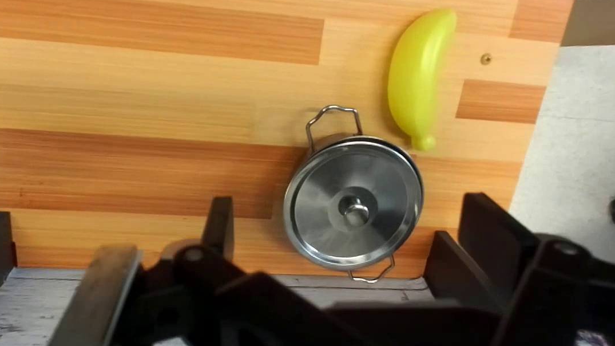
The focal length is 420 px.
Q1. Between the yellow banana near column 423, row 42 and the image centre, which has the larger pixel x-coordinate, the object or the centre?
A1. the object

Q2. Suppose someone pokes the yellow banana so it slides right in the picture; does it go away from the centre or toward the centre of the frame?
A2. away from the centre

